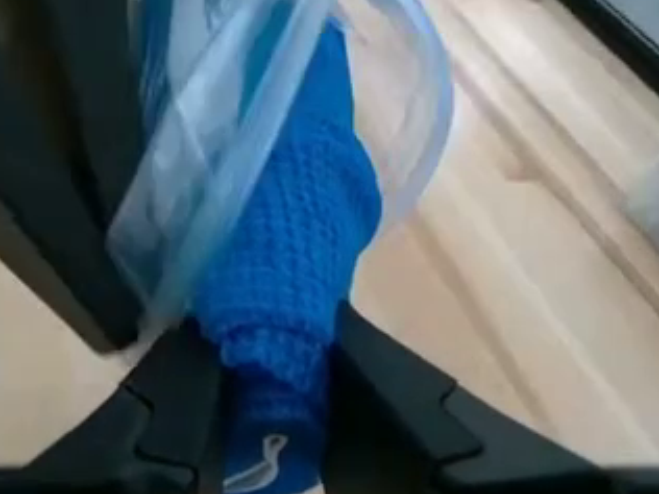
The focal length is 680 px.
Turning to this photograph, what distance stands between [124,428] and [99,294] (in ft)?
0.105

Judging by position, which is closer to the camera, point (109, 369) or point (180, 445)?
point (180, 445)

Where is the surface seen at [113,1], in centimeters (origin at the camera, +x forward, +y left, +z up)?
(9.0, 3.0, 3.4)

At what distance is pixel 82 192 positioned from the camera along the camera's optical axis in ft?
0.294

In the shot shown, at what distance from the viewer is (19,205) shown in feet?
0.271

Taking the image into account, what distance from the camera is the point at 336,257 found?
0.330 feet

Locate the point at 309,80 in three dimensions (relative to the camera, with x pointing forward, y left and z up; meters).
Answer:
(0.114, 0.004, 0.028)

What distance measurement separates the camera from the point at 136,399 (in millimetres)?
69

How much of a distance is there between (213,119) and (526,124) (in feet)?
1.268

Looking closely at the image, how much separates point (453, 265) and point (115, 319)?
0.842 ft

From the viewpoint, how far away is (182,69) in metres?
0.106

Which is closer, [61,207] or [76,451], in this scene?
[76,451]

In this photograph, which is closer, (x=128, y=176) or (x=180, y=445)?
(x=180, y=445)

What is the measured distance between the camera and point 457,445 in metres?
0.066

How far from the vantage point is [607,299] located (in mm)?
370

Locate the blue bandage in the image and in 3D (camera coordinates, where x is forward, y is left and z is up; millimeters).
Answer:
(286, 247), at (95, 6, 0)

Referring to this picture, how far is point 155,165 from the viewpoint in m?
0.097

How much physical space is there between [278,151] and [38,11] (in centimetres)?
4.1
